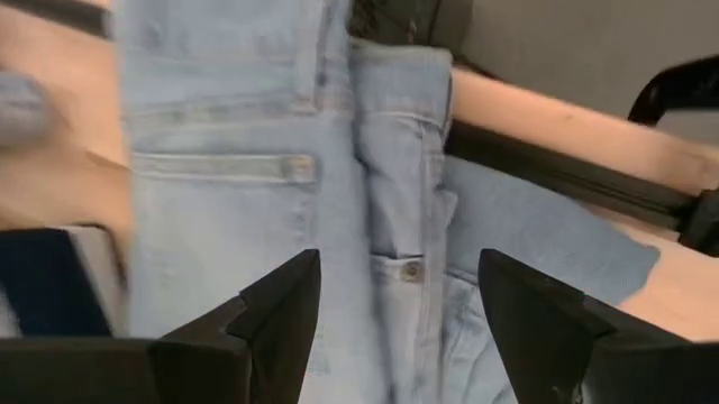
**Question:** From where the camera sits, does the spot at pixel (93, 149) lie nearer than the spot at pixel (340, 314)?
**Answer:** No.

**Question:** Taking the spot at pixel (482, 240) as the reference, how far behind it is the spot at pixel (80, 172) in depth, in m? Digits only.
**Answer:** 0.115

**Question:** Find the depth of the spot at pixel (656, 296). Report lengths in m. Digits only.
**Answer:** 0.202

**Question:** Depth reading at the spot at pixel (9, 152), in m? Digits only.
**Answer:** 0.329

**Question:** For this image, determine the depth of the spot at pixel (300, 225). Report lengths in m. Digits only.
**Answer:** 0.197

